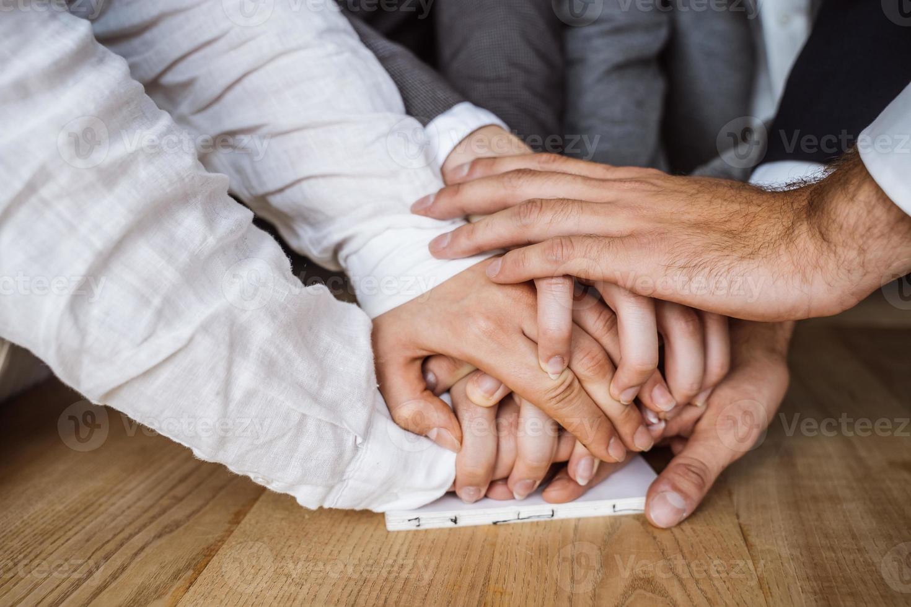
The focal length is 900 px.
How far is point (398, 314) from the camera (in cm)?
53.3
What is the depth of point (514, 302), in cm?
51.4
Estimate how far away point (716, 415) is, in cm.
54.5
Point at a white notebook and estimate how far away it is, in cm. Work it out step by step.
Position in the image: (532, 506)
Endpoints: (387, 524), (654, 479)
Apparent size = sqrt((654 - 387)^2 + (524 - 479)^2) = 271 px
Physical size: about 15.0 cm
Distance = focal length * physical size / apparent size = 900 * 15.0 / 271 = 49.8 cm
